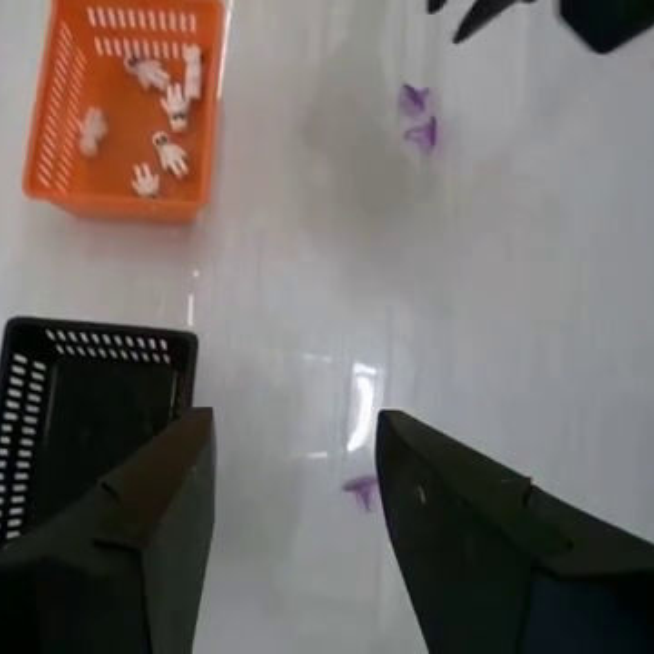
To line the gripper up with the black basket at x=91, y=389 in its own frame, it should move 11.1cm left and 11.0cm down.
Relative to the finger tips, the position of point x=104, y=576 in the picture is lower.
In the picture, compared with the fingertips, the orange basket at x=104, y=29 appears higher.
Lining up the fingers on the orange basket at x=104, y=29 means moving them 11.1cm left and 11.6cm up.
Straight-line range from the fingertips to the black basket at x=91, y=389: 29.5cm.
